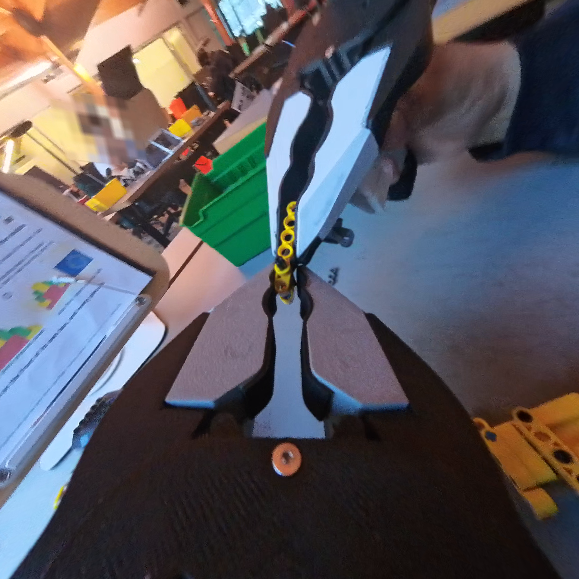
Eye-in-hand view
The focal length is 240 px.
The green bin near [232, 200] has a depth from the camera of 29.9 centimeters.
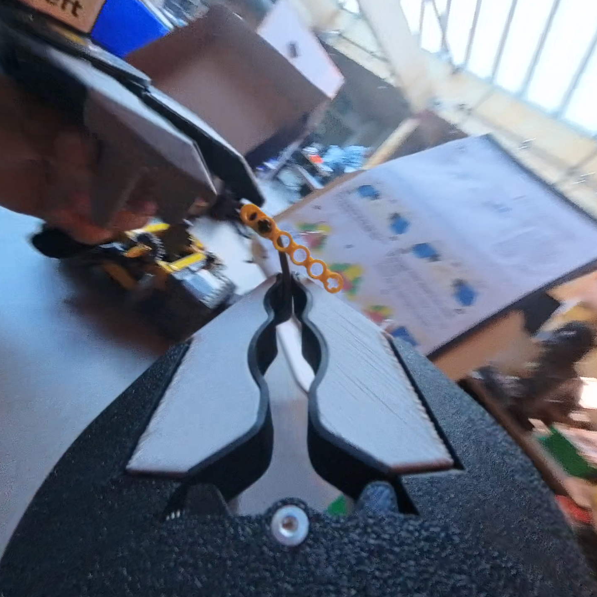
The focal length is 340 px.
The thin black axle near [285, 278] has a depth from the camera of 12.9 centimeters.
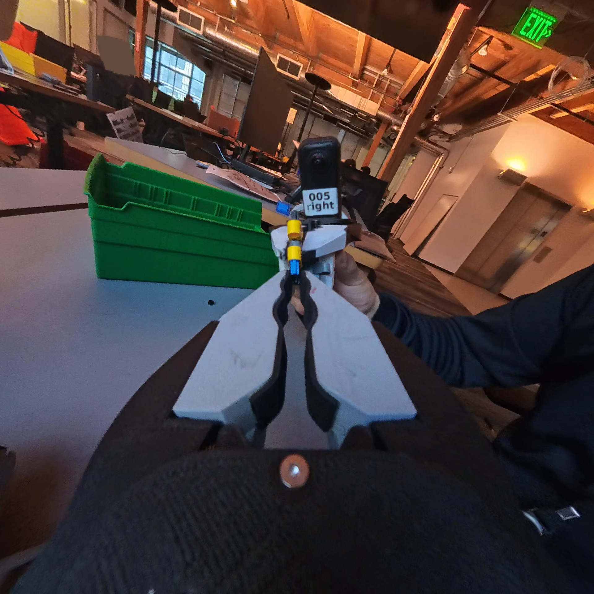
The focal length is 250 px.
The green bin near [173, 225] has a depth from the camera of 29.2 centimeters.
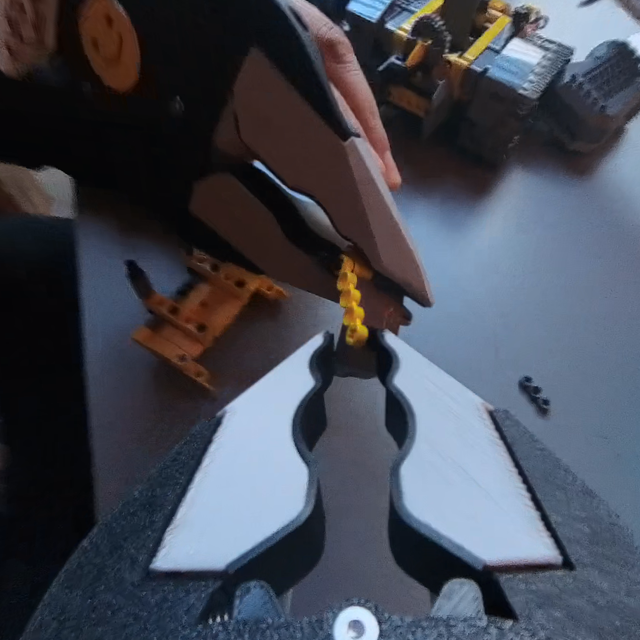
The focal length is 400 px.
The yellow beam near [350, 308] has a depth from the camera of 14.1 centimeters.
